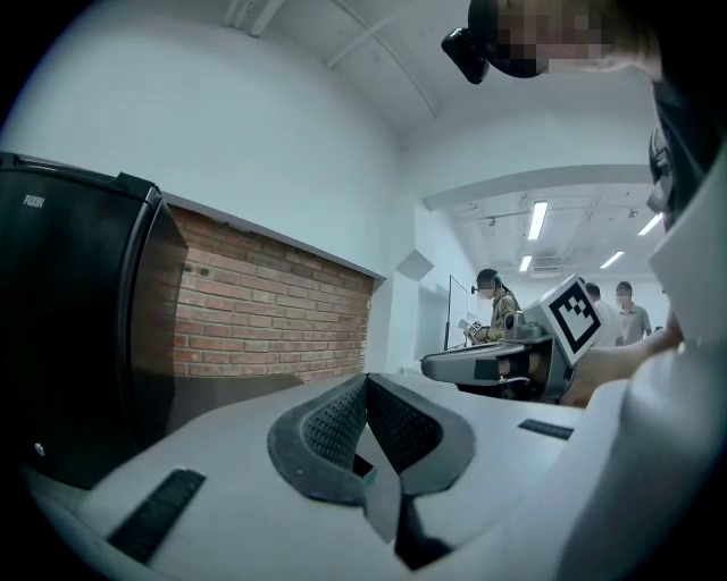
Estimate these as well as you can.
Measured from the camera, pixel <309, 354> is 914 mm away.
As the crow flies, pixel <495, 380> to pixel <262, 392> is 764 mm.
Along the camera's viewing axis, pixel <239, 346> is 648 mm out.
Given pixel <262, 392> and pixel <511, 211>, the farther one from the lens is pixel <511, 211>.
